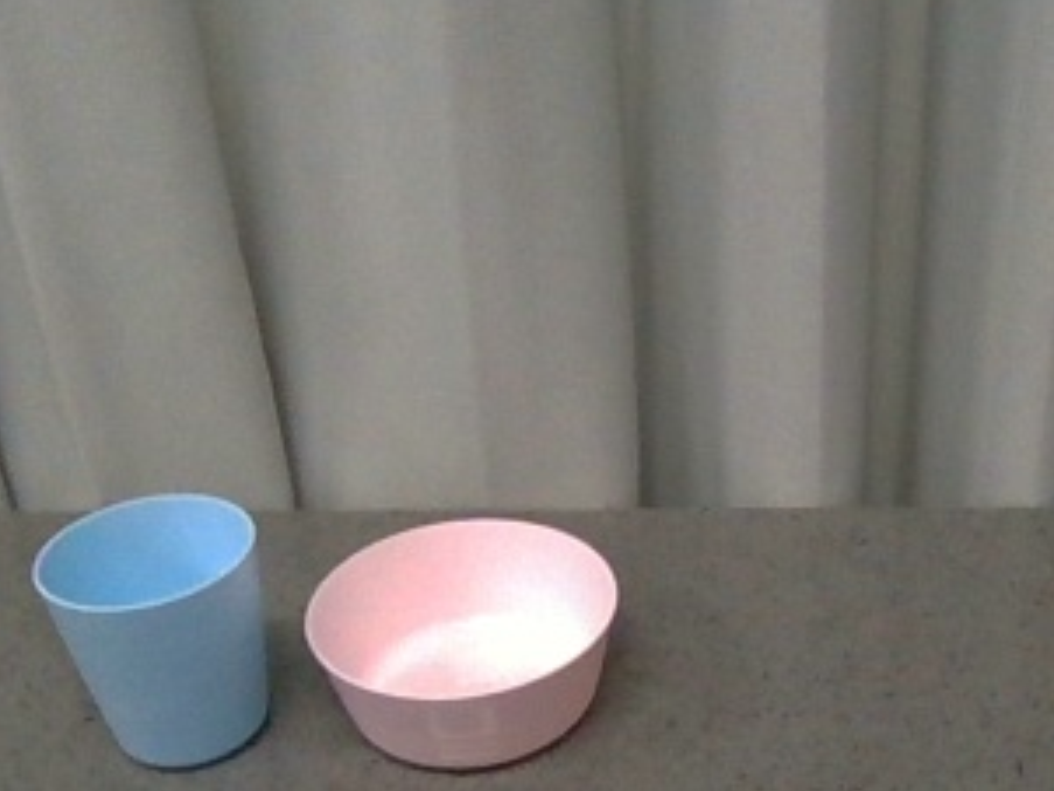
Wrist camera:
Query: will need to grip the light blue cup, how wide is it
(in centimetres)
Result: ~6.7 centimetres
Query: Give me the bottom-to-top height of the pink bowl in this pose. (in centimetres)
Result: ~4.7 centimetres
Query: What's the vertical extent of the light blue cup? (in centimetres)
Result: ~8.2 centimetres
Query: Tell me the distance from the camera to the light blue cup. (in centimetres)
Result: ~50.8 centimetres
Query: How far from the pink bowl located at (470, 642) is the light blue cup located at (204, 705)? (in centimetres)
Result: ~11.2 centimetres
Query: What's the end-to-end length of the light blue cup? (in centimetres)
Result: ~10.2 centimetres
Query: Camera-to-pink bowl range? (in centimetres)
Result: ~57.9 centimetres
